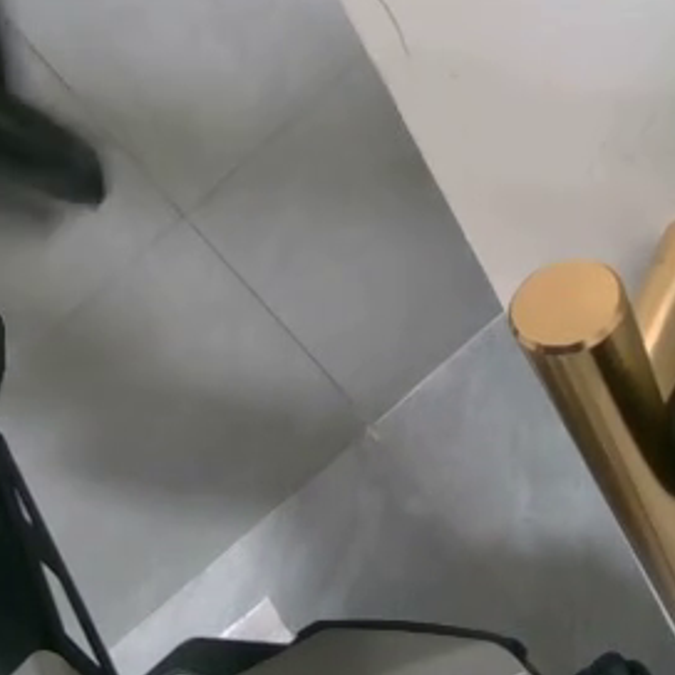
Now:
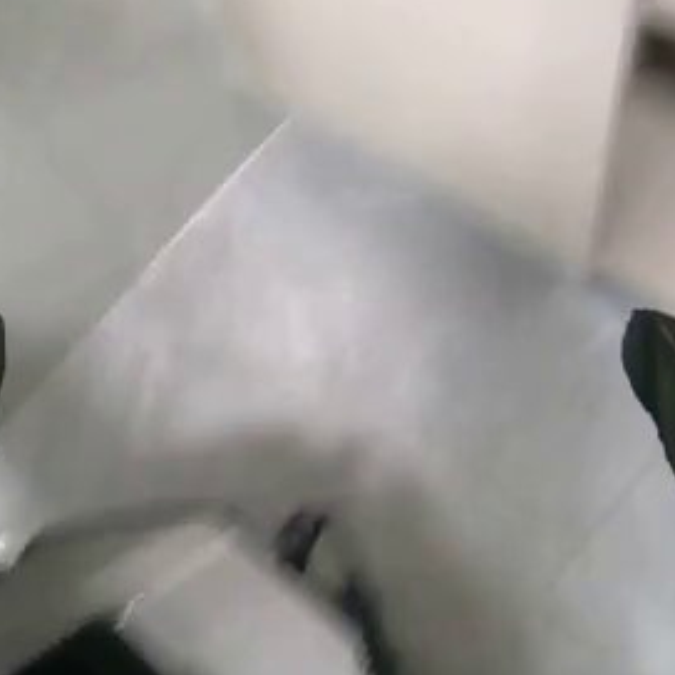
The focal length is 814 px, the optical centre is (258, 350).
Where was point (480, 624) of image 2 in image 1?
out of view
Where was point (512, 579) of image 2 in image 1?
out of view
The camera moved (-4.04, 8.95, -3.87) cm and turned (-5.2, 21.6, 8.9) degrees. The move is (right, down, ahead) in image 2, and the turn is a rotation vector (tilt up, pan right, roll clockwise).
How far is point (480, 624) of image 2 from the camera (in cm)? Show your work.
Match in image 1: out of view, so can't triangulate
Estimated depth ≈ 71.9 cm
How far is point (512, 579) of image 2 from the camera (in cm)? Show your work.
Match in image 1: out of view, so can't triangulate
Estimated depth ≈ 72.6 cm
